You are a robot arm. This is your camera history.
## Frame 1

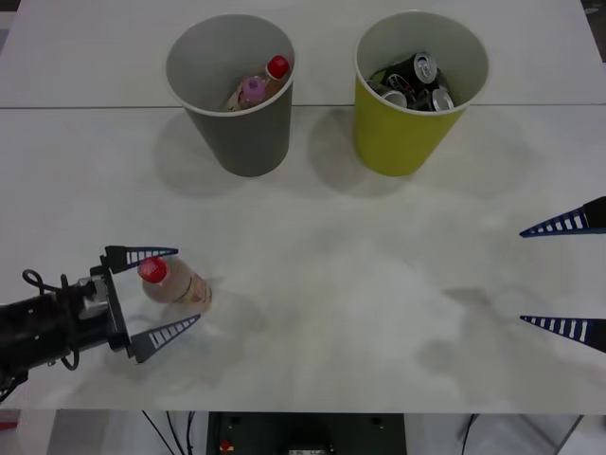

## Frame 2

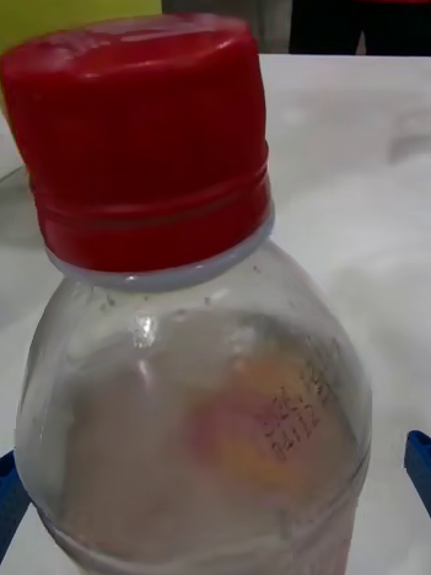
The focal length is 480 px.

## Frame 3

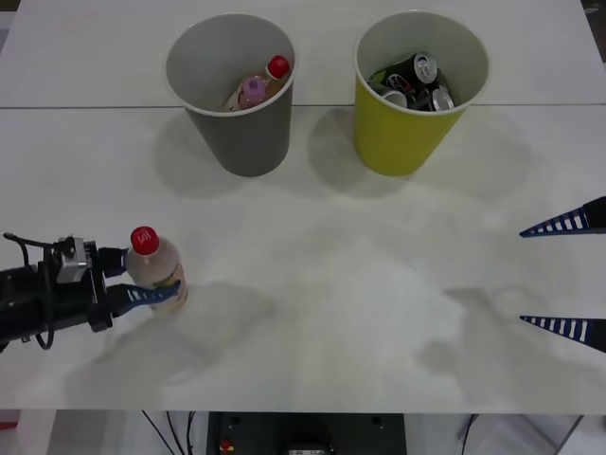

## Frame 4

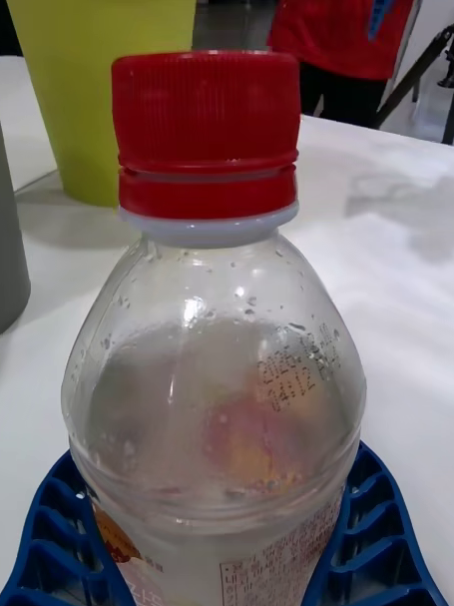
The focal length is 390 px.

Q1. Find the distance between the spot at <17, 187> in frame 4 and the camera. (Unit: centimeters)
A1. 51.5 centimetres

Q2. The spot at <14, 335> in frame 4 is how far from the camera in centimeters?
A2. 32.4 centimetres

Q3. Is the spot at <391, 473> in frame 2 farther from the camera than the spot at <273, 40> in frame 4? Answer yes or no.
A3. no

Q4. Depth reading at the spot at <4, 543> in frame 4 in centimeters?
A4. 21.4 centimetres

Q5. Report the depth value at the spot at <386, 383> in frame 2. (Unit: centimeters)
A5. 27.5 centimetres

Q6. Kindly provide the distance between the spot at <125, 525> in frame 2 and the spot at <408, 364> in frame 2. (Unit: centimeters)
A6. 24.8 centimetres

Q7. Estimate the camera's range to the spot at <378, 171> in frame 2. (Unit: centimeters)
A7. 48.8 centimetres

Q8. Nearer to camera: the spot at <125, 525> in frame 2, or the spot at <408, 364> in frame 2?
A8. the spot at <125, 525> in frame 2

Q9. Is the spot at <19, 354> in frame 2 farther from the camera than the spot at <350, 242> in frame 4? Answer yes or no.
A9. no

